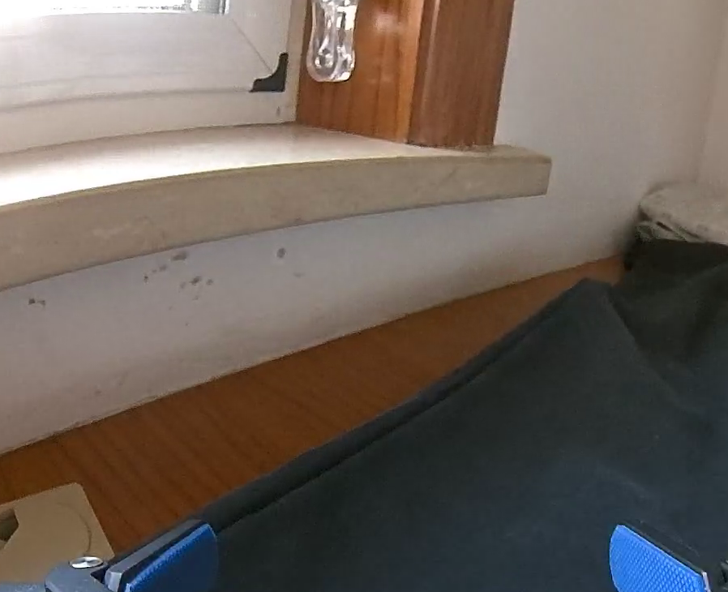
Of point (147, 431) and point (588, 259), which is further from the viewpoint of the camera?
point (588, 259)

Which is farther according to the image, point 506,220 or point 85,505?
point 506,220

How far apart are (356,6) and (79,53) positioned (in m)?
0.154

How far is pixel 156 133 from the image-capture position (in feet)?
1.059

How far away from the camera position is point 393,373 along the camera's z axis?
0.319 meters

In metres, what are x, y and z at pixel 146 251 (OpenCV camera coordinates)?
(-0.077, -0.017, 0.205)

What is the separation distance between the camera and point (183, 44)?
32.0cm

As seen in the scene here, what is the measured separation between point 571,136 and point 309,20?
245 mm

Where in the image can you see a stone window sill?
(157,204)

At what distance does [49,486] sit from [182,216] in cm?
11.6

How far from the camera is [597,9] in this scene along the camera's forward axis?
0.448 metres

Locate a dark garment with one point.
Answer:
(524, 473)

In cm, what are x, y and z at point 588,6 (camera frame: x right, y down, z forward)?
(17.8, -24.5, 43.7)

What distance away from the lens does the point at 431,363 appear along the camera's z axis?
0.335 meters

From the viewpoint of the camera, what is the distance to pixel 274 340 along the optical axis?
12.41 inches

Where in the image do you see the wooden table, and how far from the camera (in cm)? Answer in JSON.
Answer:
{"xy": [238, 424], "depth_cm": 26.1}

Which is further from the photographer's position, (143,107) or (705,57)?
(705,57)

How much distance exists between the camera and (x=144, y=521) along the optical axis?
198 millimetres

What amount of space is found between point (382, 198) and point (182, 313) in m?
0.106

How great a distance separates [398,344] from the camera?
0.353 metres
